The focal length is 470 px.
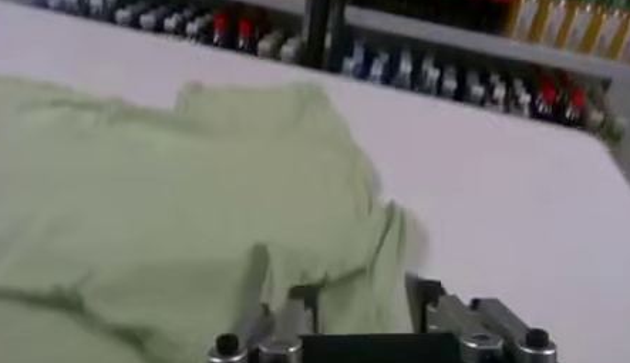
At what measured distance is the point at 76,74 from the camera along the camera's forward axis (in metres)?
0.564

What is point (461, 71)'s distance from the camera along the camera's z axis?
146.8cm

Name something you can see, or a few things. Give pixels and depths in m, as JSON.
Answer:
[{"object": "shirt", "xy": [107, 192], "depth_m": 0.399}]

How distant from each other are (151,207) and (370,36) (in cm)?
126.3

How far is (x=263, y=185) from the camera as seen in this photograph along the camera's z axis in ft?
1.396

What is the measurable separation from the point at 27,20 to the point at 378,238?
592 mm

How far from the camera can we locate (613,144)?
1311 mm

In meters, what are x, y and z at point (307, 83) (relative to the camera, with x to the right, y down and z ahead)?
(-0.008, -0.126, 0.610)

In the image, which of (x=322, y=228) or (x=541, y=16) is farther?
(x=541, y=16)

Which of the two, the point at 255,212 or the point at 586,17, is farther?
the point at 586,17

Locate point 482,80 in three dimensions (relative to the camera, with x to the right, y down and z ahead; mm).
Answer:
(520, -312, 1420)

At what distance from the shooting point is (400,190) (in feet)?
1.491

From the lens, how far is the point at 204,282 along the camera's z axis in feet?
1.086

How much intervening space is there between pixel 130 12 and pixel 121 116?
1.118m

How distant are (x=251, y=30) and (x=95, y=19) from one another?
1.513ft

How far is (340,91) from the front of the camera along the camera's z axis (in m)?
0.617

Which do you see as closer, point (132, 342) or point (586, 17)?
point (132, 342)

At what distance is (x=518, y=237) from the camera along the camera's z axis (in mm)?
415
